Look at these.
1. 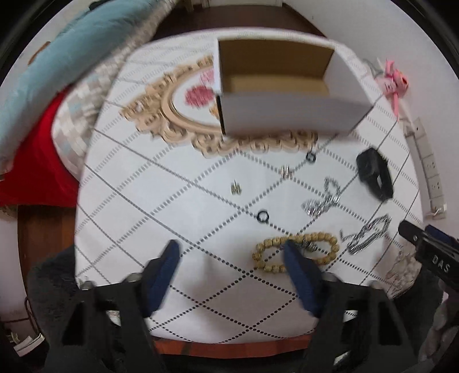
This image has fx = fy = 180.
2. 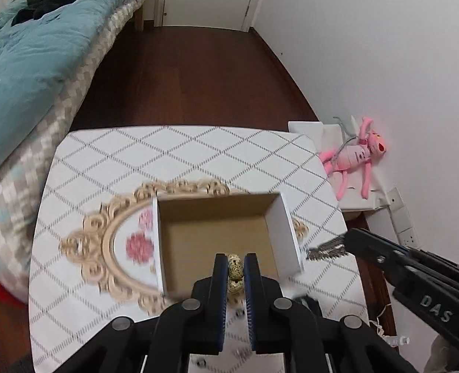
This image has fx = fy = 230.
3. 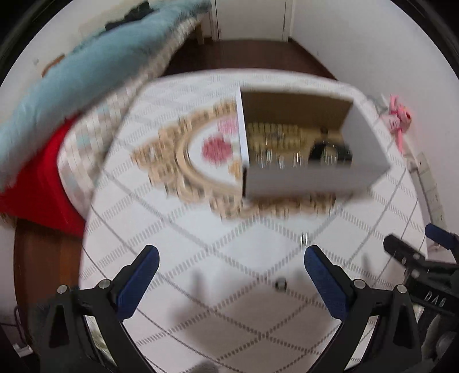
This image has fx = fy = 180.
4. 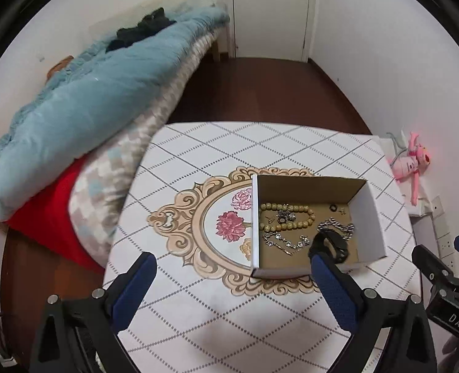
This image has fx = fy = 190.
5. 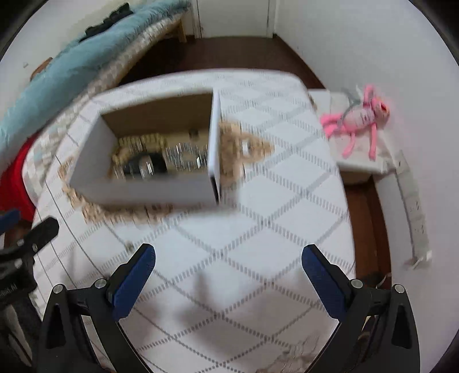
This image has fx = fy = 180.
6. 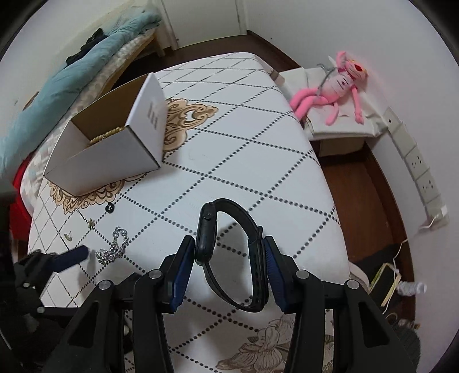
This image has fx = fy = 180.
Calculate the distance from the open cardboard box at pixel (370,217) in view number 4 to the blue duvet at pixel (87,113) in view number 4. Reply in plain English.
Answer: Estimated: 53.2 cm.
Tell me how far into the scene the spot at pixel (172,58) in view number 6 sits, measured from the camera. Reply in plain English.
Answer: Its depth is about 138.9 cm.
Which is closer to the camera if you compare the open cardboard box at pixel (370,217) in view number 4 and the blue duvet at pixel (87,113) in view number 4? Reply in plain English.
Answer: The open cardboard box.
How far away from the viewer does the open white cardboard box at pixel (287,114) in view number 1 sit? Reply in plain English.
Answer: That's 16.6 cm.
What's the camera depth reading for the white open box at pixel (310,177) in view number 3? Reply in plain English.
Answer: About 15.8 cm from the camera.
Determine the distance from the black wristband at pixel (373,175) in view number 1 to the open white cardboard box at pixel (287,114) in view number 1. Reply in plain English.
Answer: They're about 12.7 cm apart.
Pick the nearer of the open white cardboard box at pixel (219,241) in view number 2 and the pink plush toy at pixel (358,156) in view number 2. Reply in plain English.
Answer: The nearer one is the open white cardboard box.
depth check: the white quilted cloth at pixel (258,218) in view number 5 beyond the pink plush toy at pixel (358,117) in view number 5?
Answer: no
